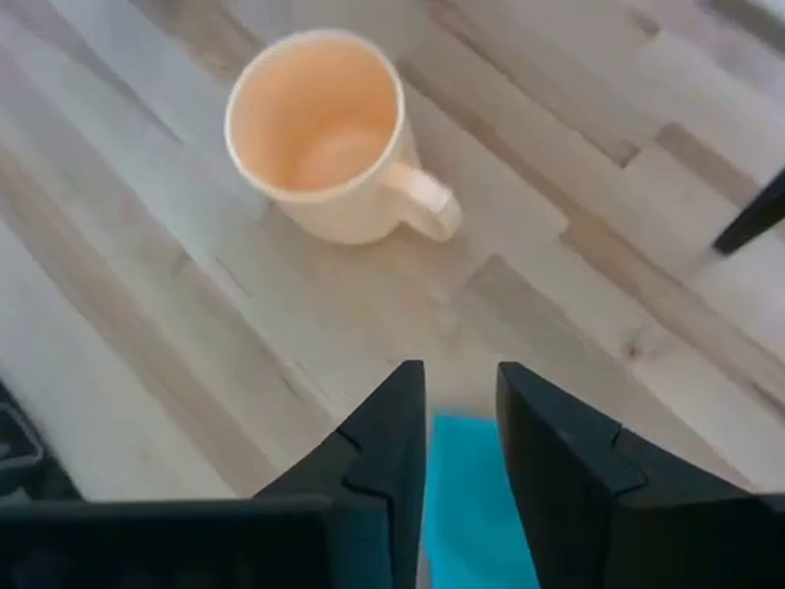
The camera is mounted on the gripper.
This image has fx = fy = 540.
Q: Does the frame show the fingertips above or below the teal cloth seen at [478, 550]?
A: In the frame, the fingertips are above the teal cloth seen at [478, 550].
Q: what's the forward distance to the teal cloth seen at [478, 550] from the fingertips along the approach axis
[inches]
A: Something like 4.2 in.
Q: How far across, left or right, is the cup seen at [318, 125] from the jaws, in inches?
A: About 2.8 in left.
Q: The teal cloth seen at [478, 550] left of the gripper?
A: no
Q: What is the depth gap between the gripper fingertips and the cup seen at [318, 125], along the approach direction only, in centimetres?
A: That'd be 22.8 cm.
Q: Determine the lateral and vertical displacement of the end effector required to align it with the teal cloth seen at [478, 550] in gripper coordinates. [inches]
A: It's 0.7 in right and 6.1 in down.
